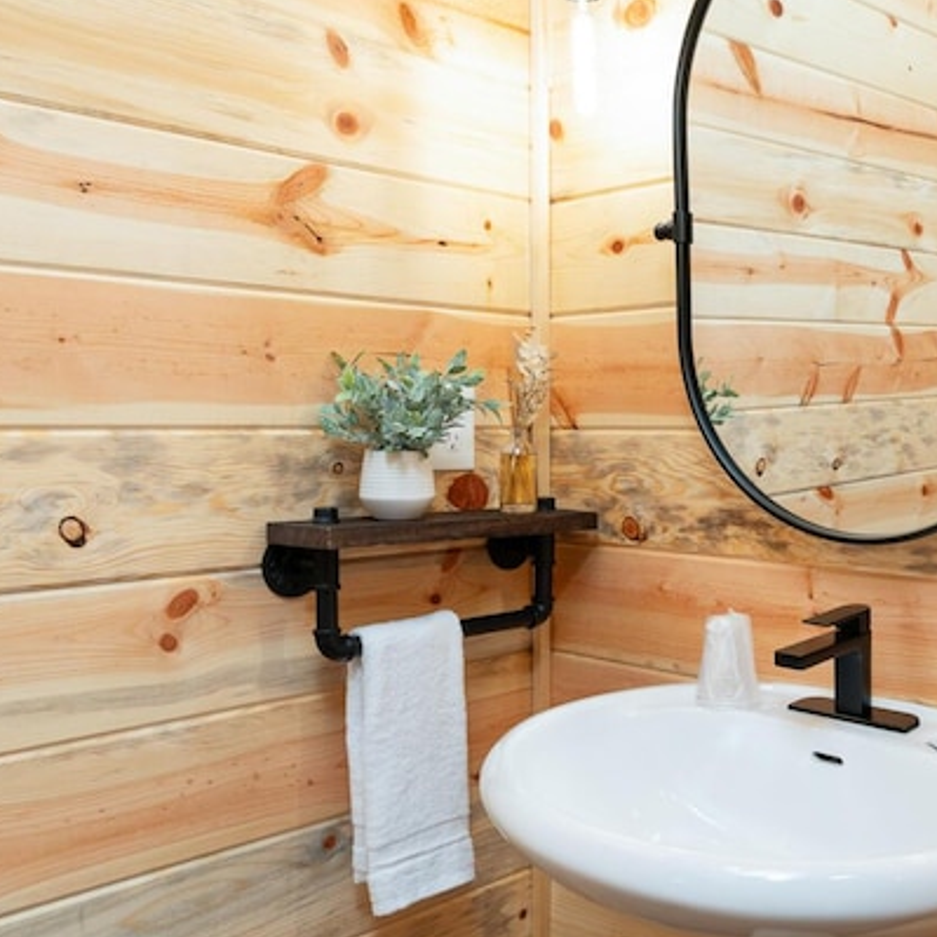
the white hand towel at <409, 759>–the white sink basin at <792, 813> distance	1.5 feet.
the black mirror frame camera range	5.0 feet.
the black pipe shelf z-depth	4.5 feet.
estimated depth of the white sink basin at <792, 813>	4.2 feet.
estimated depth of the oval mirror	4.5 feet.
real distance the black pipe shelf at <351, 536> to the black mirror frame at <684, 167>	1.8 feet.
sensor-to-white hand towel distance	4.8 feet.
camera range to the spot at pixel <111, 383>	4.2 feet.
